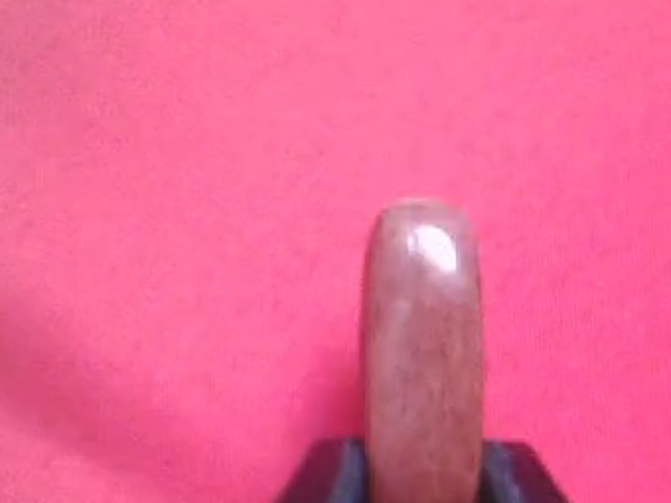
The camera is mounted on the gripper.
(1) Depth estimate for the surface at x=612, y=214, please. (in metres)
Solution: 0.133 m.
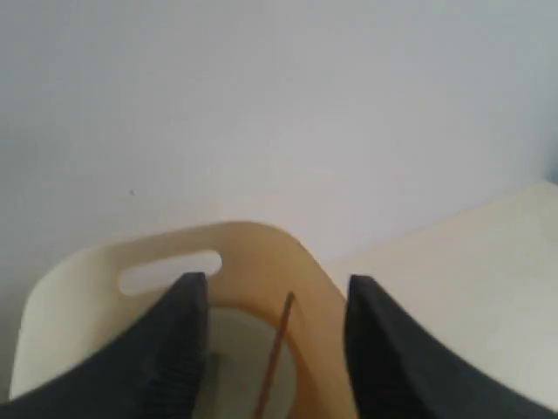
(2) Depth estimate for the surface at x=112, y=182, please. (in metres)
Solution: 0.307 m.
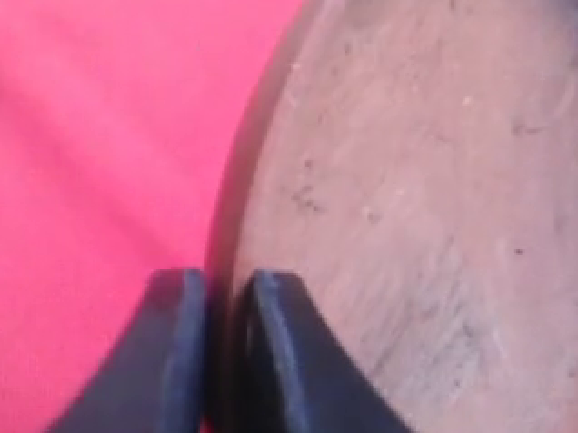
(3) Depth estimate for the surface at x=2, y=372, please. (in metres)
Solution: 0.269 m.
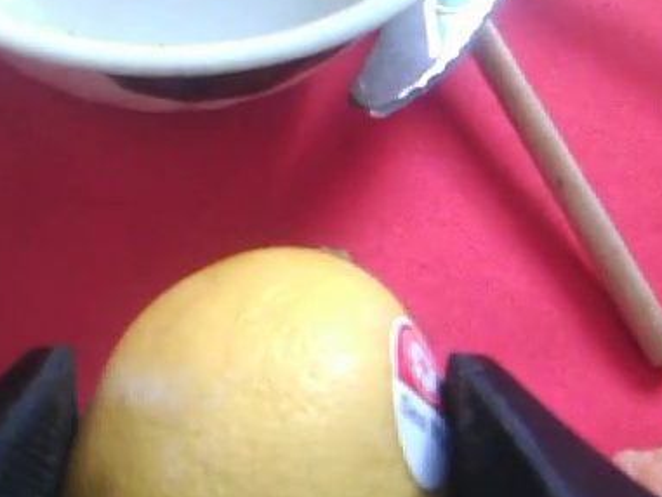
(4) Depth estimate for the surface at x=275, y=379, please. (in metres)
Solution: 0.101 m.
